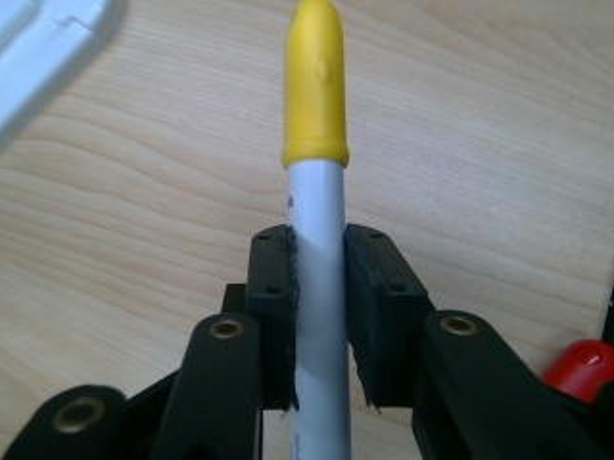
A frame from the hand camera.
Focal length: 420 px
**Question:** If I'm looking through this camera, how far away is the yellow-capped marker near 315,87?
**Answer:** 102 mm

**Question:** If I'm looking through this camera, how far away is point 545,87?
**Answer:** 187 mm

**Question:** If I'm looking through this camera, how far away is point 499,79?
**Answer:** 189 mm

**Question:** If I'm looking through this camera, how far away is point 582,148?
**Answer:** 179 mm

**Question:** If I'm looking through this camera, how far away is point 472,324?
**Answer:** 72 mm

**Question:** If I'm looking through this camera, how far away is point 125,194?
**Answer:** 188 mm

